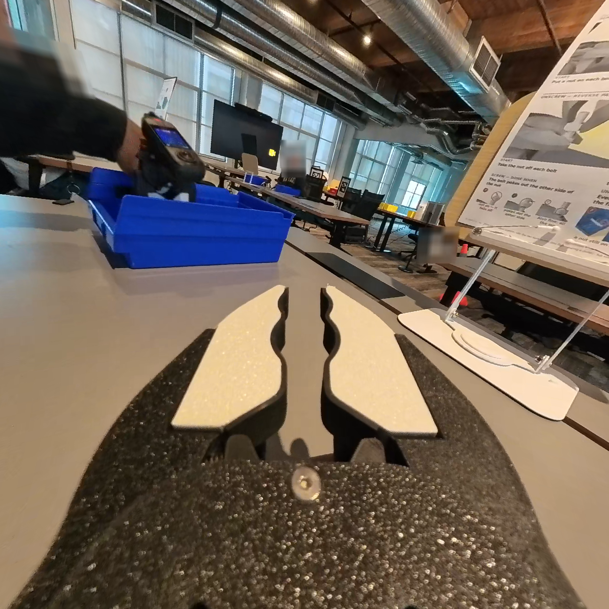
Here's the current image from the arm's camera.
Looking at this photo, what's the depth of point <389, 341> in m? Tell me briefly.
Depth: 0.09m.

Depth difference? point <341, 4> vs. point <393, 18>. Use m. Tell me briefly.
Just about 0.92m.

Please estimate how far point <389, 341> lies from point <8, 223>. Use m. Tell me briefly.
roughly 0.59m

